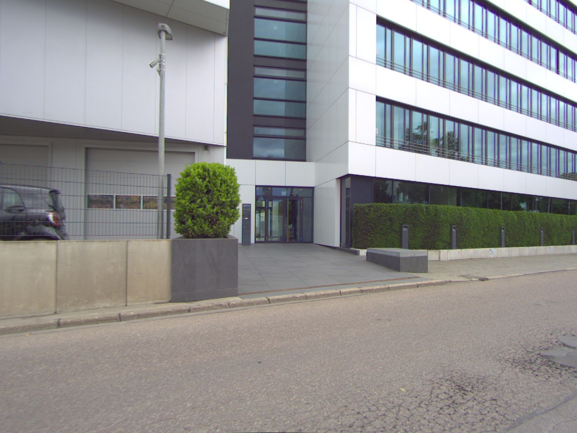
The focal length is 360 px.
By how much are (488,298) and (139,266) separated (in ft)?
22.2

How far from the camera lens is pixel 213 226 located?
8351mm

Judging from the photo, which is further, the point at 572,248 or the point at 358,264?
the point at 572,248

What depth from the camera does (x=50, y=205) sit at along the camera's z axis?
250 inches

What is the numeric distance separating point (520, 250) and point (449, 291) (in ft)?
45.2

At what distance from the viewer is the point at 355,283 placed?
26.2 ft

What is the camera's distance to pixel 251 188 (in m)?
19.5

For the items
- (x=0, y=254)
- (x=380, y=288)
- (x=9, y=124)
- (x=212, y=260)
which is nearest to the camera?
(x=0, y=254)

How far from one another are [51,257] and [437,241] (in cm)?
1430

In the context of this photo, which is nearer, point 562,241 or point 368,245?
point 368,245

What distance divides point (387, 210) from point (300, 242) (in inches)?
225

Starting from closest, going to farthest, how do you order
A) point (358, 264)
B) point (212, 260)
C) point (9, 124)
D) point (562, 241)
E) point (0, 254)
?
point (0, 254), point (212, 260), point (358, 264), point (9, 124), point (562, 241)

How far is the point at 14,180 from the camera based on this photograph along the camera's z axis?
12686 millimetres

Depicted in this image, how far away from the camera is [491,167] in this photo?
21605 millimetres

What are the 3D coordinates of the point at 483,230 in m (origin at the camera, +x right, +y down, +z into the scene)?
(9.30, 0.64, 17.25)

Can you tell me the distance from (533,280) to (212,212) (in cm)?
922

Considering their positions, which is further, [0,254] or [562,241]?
[562,241]

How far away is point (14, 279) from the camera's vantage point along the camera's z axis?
4.98 metres

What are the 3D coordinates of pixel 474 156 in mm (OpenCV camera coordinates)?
(10732, -3328, 20914)

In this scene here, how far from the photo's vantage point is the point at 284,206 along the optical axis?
2030 cm

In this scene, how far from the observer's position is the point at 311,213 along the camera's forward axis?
20378mm

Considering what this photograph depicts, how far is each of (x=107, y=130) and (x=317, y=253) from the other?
9.15 metres

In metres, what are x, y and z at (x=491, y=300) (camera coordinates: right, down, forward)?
(4.04, 1.61, 7.20)
